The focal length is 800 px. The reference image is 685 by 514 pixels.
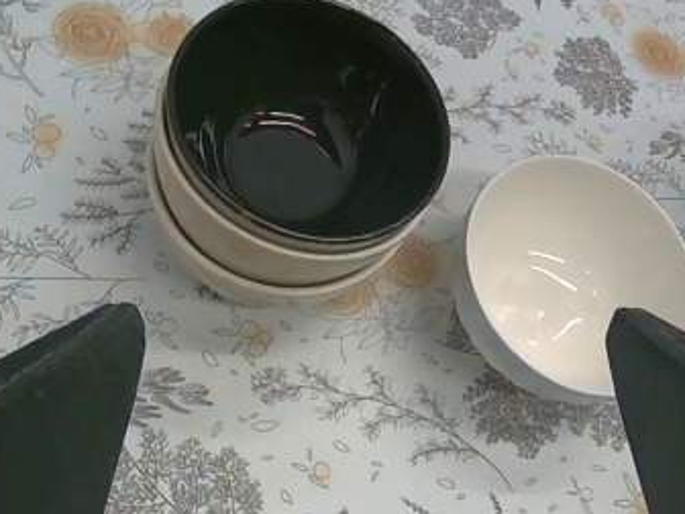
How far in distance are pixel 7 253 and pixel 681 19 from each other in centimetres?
45.6

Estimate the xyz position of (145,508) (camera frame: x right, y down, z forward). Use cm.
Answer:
(-8.0, 10.3, 33.4)

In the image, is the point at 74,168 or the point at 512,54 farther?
the point at 512,54

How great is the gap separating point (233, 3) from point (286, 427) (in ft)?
0.599

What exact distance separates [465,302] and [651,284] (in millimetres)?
102

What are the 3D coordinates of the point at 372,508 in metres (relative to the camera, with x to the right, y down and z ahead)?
(0.013, 0.111, 0.356)

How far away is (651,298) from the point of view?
0.381 meters

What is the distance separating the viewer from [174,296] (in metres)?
0.372

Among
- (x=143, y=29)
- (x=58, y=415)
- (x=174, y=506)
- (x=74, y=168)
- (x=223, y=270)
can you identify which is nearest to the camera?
(x=58, y=415)

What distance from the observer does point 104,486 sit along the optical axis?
13.5 cm

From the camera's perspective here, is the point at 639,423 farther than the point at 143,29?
No

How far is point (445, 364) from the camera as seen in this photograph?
39.2 cm

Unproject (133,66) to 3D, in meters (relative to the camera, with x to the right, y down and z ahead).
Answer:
(-0.108, -0.099, 0.416)

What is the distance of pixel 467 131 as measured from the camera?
17.84 inches

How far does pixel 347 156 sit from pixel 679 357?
24.7 centimetres

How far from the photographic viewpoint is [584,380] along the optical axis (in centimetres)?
37.8

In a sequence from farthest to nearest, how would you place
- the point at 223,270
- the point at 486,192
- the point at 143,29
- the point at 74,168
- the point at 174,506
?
the point at 143,29 → the point at 74,168 → the point at 486,192 → the point at 174,506 → the point at 223,270

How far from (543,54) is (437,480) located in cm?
27.4

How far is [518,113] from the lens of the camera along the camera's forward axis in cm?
46.9

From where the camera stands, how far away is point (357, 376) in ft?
1.243

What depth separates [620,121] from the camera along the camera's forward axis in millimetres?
487

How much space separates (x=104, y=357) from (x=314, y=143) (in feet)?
0.751

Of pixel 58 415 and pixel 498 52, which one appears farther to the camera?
pixel 498 52
